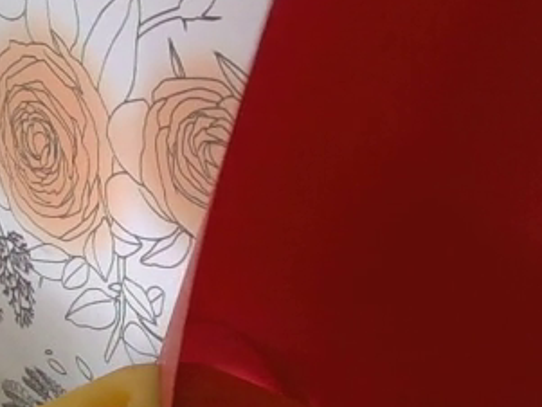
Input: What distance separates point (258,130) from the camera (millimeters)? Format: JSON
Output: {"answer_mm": 96}
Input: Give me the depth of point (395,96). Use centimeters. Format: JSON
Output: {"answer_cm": 8.3}
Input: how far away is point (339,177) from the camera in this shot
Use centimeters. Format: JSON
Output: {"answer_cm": 9.1}
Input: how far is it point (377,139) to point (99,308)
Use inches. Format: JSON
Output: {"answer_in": 2.7}
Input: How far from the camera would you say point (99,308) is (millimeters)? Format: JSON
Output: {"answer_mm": 132}
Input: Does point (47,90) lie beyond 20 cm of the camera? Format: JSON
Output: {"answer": false}
